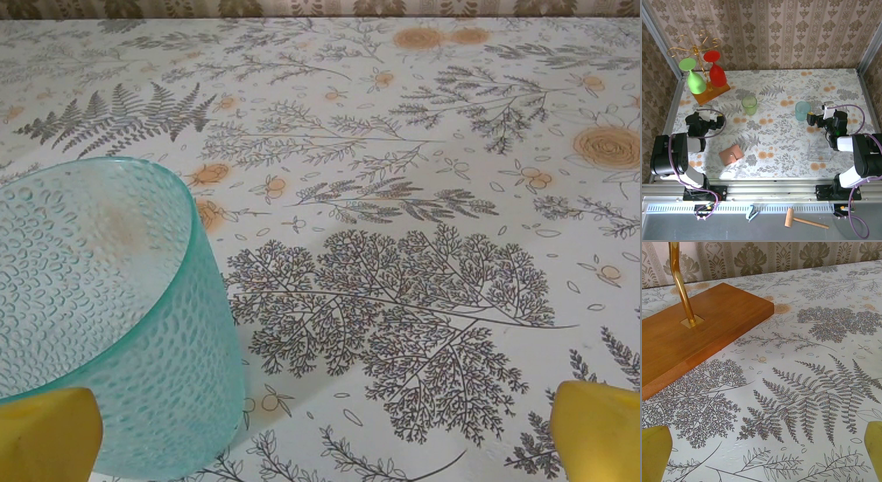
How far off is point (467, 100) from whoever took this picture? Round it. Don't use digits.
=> Thirty centimetres.
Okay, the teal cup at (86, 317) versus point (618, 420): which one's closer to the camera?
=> Point (618, 420).
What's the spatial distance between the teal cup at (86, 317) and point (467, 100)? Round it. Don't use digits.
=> Twenty-six centimetres.
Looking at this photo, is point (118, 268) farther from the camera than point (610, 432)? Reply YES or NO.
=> YES.
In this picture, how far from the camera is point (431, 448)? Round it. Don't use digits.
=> Sixteen centimetres.
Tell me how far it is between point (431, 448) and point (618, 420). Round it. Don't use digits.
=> Ten centimetres.
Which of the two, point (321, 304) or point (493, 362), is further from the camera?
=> Point (321, 304).
